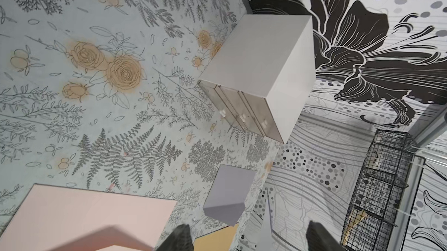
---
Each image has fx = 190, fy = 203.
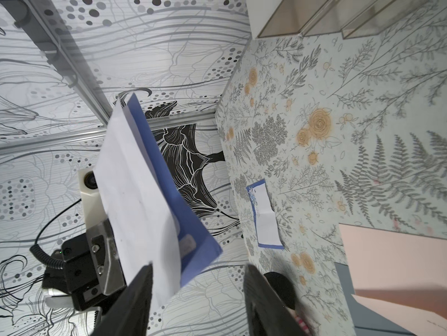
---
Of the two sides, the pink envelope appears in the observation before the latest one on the left.
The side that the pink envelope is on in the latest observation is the right.
